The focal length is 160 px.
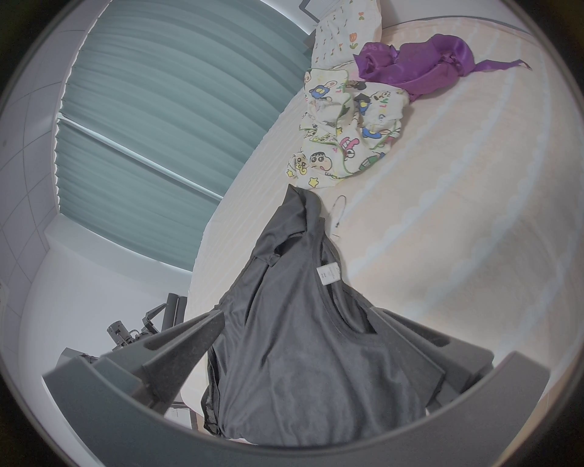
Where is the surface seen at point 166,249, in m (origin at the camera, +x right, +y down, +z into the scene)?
(-1.860, 0.235, 1.958)

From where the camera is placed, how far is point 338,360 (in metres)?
0.138

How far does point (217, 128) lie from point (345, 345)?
1.658m

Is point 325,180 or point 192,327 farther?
point 325,180

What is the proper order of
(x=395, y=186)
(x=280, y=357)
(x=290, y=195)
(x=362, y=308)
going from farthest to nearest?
(x=290, y=195)
(x=280, y=357)
(x=395, y=186)
(x=362, y=308)

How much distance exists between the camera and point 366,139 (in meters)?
0.197

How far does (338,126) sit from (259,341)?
398mm

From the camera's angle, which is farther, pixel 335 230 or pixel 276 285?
pixel 276 285

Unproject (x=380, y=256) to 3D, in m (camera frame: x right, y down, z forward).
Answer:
(0.100, 0.025, 0.163)

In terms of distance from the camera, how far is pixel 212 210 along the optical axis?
5.691 feet

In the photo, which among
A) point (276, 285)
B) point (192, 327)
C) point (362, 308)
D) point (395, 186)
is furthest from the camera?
point (276, 285)

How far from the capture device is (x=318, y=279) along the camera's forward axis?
20.1 centimetres

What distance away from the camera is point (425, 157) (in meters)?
0.148

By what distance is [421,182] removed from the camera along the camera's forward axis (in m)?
0.147

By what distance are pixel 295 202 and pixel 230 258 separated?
1.180 feet

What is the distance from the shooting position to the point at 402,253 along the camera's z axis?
0.144m

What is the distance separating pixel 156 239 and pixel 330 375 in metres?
2.555

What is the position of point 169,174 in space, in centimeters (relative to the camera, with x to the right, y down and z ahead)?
(-125.8, -61.4, 131.3)

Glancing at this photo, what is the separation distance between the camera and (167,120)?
3.228ft

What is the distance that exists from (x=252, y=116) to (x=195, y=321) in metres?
1.591

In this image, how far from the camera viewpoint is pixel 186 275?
2261 mm

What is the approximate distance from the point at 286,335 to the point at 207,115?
1644 millimetres
